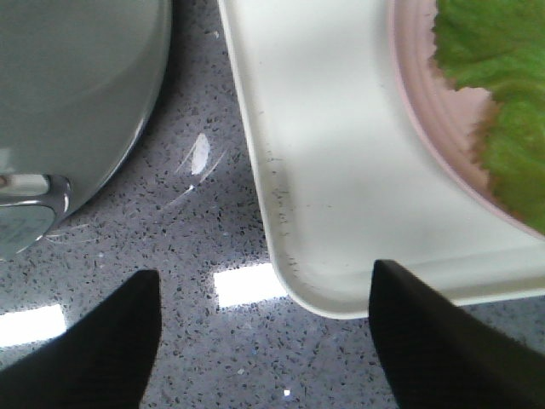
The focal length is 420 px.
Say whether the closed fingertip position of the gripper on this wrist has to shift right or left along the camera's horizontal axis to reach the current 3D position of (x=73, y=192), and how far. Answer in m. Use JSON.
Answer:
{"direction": "left", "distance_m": 0.085}

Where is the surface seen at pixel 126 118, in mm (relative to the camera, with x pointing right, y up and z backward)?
(-66, 32, -203)

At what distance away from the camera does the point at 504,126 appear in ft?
0.594

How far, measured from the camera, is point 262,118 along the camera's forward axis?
21.8cm

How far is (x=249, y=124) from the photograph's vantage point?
21.8cm

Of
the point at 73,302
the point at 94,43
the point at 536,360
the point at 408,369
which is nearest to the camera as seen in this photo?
the point at 536,360

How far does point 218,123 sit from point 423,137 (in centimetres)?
10.3

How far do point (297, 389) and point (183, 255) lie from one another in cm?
9.4

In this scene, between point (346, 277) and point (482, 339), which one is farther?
point (346, 277)

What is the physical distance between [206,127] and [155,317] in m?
0.133

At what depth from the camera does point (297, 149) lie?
8.52 inches

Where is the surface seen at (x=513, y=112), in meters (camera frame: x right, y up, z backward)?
(0.105, 0.031, -0.177)

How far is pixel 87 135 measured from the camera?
0.680ft

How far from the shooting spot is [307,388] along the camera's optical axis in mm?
222

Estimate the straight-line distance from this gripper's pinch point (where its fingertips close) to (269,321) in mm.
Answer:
113

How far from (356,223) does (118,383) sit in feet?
0.487

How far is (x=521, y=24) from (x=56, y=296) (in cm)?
27.5

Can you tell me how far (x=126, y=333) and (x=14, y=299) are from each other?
205mm

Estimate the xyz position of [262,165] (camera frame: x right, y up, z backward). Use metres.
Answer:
(0.000, 0.010, -0.218)

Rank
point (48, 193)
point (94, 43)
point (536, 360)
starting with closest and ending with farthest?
1. point (536, 360)
2. point (48, 193)
3. point (94, 43)

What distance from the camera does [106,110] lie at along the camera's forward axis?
0.679ft

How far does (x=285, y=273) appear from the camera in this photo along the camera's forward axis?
0.695 ft

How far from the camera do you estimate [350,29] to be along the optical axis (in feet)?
0.691

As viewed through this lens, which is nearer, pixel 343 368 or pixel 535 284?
pixel 535 284

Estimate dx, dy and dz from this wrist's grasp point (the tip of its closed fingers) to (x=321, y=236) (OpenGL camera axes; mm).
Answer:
(30, 4, -95)

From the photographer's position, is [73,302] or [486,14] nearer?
[486,14]

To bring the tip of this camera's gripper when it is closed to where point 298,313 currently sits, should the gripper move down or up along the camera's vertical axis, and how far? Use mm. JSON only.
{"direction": "down", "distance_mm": 37}
